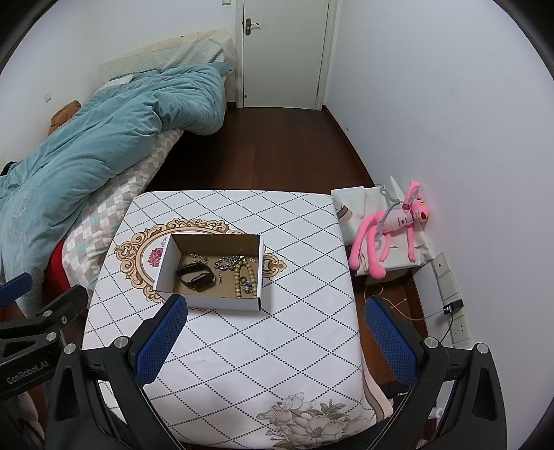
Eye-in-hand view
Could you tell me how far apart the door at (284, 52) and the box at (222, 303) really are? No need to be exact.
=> 2285 mm
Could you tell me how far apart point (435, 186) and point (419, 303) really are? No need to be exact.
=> 493 mm
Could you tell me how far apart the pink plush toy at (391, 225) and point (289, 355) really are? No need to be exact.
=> 686 mm
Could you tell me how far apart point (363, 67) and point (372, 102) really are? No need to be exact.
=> 327 mm
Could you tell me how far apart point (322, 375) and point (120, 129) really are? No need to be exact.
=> 832 mm
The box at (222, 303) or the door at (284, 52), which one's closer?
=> The box
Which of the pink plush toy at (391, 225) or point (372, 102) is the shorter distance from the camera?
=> The pink plush toy at (391, 225)
